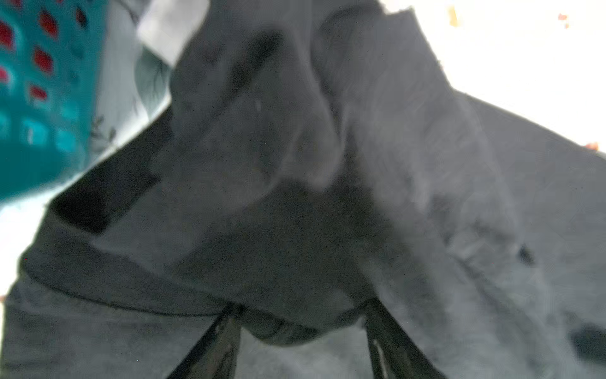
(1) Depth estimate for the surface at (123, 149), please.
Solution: Somewhere near 3.8 inches.
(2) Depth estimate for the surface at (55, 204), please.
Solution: Somewhere near 3.6 inches.
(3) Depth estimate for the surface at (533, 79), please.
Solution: Somewhere near 5.3 inches.
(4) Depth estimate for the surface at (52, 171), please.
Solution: Somewhere near 3.4 inches.
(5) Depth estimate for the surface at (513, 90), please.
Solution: Somewhere near 5.2 inches.
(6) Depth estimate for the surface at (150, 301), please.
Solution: Somewhere near 3.8 inches.
